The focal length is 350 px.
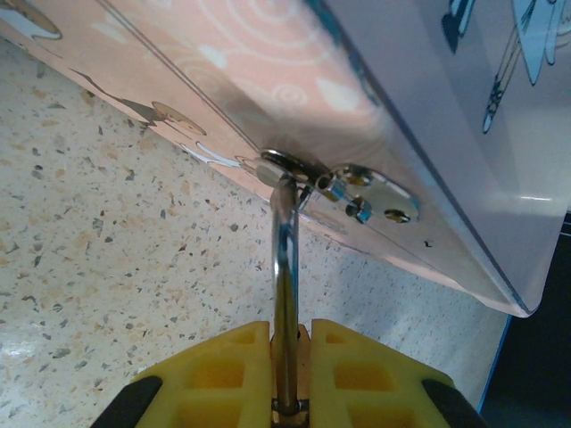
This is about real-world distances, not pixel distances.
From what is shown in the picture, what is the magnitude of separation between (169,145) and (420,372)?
97mm

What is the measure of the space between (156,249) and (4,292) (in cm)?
4.2

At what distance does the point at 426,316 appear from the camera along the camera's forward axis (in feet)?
0.98

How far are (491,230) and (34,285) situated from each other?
0.398 ft

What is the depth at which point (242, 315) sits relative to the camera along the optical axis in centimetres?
15.4

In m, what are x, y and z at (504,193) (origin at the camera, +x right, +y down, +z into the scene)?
(0.050, -0.005, 0.079)

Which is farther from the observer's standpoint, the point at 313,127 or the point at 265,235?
the point at 265,235

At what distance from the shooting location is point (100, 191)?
104 mm

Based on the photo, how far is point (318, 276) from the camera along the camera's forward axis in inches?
7.27

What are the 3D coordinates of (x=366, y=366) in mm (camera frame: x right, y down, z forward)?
(16, 31, 69)

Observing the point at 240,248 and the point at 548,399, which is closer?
the point at 240,248

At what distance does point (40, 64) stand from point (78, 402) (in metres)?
0.10

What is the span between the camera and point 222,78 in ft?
0.16

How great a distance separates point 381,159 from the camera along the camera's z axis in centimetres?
5.2

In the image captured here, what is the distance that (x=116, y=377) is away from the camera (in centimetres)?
12.0

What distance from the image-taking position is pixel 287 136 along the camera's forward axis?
5.8cm

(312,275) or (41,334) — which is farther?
(312,275)

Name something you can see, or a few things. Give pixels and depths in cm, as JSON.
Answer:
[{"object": "padlock", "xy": [284, 259], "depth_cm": 6.5}]
